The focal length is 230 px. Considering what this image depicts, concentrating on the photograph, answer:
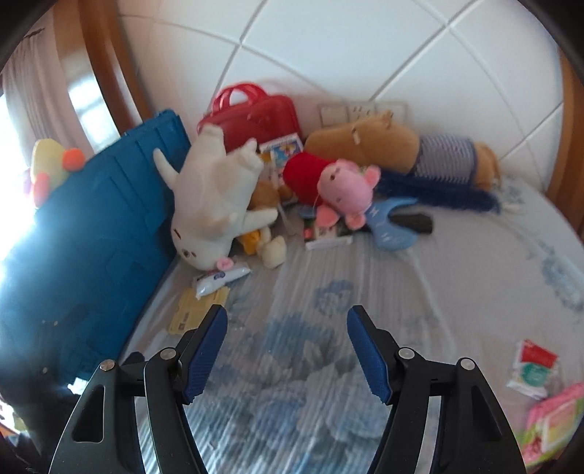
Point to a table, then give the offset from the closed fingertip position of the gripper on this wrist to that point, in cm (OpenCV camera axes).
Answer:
(456,263), offset (28.7, -1.3, 17.6)

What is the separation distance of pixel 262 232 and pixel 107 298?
303 mm

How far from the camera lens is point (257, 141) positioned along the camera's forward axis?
0.54 meters

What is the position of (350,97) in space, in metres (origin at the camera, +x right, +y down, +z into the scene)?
(0.178, -0.432, 0.514)

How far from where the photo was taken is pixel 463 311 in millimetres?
249

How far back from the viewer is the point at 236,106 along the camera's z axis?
519 millimetres

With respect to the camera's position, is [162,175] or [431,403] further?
[162,175]

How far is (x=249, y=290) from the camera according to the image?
38.0 centimetres

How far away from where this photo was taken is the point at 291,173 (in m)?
0.45

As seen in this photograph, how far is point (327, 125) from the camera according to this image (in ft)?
1.93

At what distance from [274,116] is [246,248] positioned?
0.35m

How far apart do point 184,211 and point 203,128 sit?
0.15 m

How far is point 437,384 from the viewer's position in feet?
0.20

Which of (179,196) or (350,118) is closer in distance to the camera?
(179,196)

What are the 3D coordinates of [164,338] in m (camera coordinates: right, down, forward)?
(-0.222, 0.162, 0.339)

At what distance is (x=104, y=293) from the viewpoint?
0.27 metres

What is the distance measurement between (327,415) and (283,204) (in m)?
0.42

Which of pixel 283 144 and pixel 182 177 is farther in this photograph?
pixel 283 144
